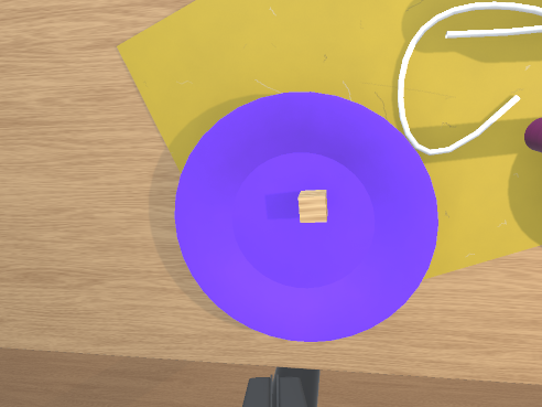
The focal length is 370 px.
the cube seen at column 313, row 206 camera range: 275 mm.
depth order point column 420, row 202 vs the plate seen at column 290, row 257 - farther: The plate seen at column 290, row 257.
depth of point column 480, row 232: 282 mm.
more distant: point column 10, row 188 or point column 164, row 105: Point column 10, row 188.
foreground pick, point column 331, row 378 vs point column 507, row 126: Point column 507, row 126.
